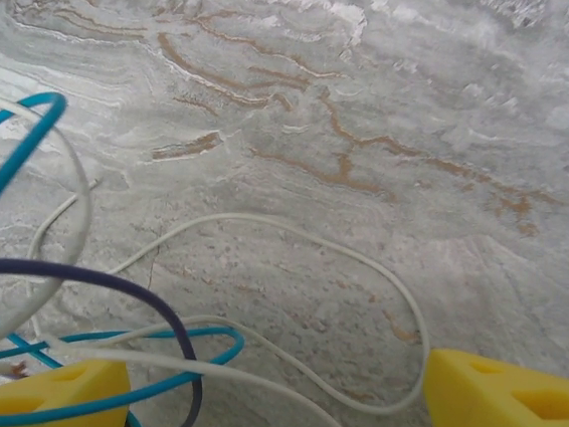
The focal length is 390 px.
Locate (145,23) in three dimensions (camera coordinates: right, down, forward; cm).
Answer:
(-5.3, -7.3, 15.0)

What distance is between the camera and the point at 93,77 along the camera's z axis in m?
0.145

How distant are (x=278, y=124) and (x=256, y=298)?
0.057 meters

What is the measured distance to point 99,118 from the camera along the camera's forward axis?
0.457 feet

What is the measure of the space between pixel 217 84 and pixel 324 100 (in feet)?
0.124

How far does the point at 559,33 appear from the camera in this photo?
0.128m

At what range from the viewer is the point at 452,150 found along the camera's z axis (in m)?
0.121

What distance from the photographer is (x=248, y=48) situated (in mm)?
140

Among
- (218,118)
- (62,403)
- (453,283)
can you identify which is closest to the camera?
(62,403)

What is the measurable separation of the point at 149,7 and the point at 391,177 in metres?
0.114

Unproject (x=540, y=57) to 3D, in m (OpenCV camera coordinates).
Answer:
(0.081, -0.049, 0.127)

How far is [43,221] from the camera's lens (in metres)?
0.129

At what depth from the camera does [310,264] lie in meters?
0.115

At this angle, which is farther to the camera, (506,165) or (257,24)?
(257,24)

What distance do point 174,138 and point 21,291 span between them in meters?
0.071

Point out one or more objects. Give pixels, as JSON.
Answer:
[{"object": "cream cable", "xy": [353, 254]}, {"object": "dark cable", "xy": [165, 313]}, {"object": "blue cable", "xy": [15, 160]}]

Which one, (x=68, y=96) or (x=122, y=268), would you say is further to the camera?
(x=68, y=96)

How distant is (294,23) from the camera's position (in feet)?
0.464
